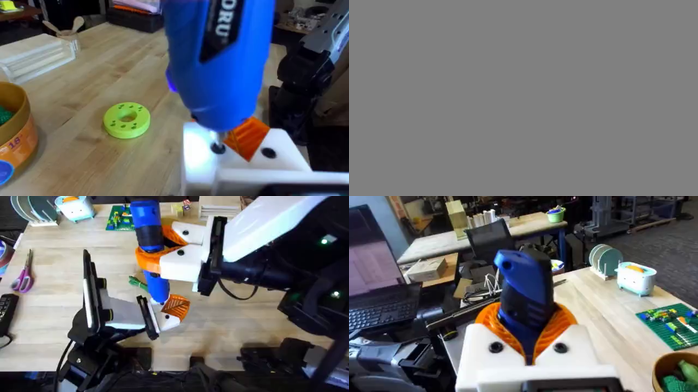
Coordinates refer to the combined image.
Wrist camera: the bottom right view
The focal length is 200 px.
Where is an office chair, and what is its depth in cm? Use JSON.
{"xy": [487, 236], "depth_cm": 198.8}
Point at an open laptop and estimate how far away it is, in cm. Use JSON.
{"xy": [381, 299], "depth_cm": 96.0}
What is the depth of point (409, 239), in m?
2.94
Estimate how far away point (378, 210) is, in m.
2.52
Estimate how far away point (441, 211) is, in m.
4.37
